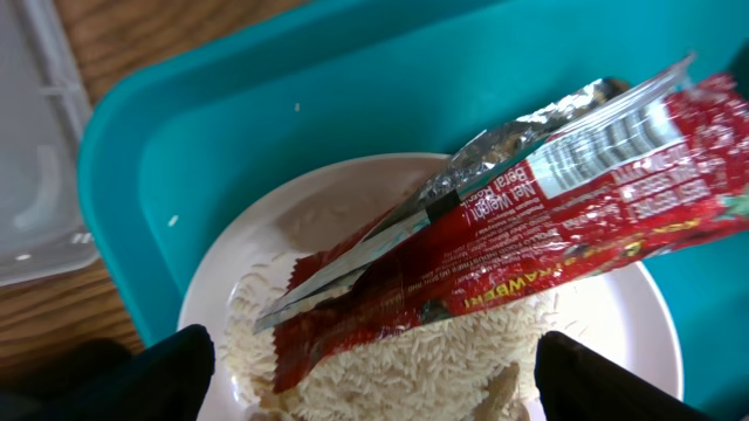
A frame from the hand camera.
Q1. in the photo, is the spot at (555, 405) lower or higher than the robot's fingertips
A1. lower

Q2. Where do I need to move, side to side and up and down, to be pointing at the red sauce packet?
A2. 6.2 centimeters right / 3.6 centimeters up

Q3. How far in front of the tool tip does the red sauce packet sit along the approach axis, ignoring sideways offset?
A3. approx. 1.3 centimeters

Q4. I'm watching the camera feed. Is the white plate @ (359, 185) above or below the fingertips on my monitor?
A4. above

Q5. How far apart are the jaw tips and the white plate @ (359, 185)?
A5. approx. 5.6 centimeters

